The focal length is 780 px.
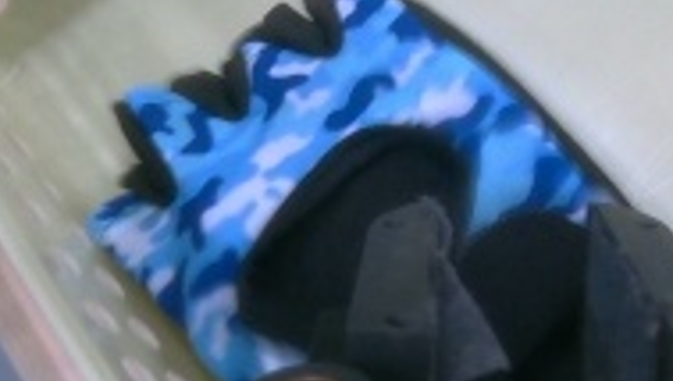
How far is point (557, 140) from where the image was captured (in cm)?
15.2

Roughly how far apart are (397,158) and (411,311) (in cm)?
8.6

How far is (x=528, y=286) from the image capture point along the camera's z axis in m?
0.13

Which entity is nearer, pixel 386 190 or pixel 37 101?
pixel 386 190

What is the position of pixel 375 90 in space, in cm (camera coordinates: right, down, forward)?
(0.9, -2.2, 17.2)

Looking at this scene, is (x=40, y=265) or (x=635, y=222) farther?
(x=40, y=265)

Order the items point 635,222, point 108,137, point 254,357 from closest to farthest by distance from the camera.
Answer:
point 635,222 → point 254,357 → point 108,137

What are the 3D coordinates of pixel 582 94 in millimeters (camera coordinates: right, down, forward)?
(59, -23, 182)

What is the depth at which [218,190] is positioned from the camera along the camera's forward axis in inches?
6.59

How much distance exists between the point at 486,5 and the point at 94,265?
0.373ft

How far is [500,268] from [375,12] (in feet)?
0.25

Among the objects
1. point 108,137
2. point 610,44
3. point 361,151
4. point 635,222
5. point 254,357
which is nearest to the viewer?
point 635,222

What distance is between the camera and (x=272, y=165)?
0.17 metres

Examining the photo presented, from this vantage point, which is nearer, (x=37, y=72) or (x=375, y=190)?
(x=375, y=190)

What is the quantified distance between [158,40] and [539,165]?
0.396 ft

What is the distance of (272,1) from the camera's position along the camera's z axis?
219 mm

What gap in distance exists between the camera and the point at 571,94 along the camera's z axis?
0.598 ft

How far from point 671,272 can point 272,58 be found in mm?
118

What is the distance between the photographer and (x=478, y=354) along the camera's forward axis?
10.7 centimetres

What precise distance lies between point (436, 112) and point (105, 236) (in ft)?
0.25

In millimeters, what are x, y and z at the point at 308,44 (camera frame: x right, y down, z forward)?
(-6, -33, 180)

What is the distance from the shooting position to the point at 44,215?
0.593ft

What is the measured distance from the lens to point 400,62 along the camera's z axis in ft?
0.57
